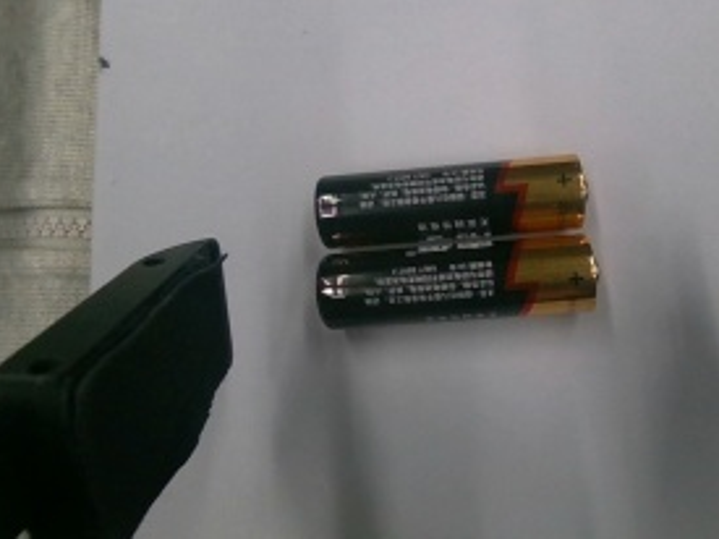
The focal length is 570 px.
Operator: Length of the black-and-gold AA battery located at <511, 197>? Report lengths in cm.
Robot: Approx. 4.9 centimeters.
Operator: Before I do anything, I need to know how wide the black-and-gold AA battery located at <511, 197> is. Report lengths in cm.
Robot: Approx. 1.3 centimeters.
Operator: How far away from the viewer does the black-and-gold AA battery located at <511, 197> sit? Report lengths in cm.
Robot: Approx. 10.1 centimeters.
